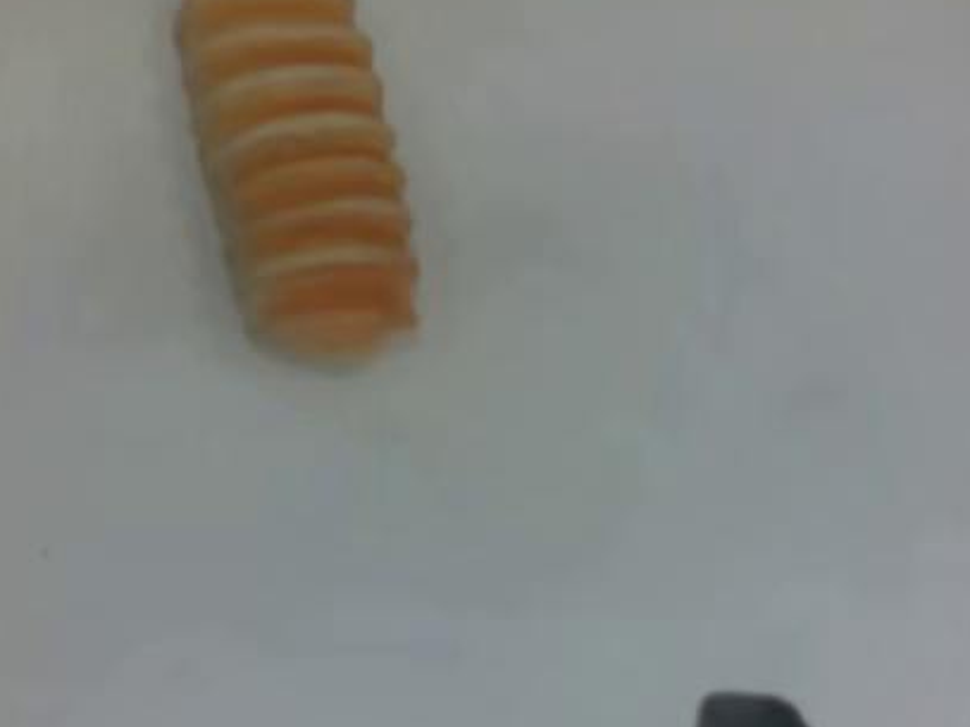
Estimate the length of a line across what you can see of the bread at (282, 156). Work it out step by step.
Actual span ≈ 6.4 cm
Edge pixels: (203, 177), (392, 129)
Span in pixels = √((392 - 203)² + (177 - 129)²) = 195 px
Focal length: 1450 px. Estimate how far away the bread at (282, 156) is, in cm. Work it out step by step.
Depth = focal length · actual span / span in pixels = 1450 · 6.4 / 195 = 47.6 cm
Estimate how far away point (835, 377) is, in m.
0.498
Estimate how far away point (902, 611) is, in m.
0.475
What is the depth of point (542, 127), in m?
0.517
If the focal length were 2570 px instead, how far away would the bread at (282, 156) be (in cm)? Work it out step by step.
Depth = focal length · actual span / span in pixels = 2570 · 6.4 / 195 = 84.3 cm
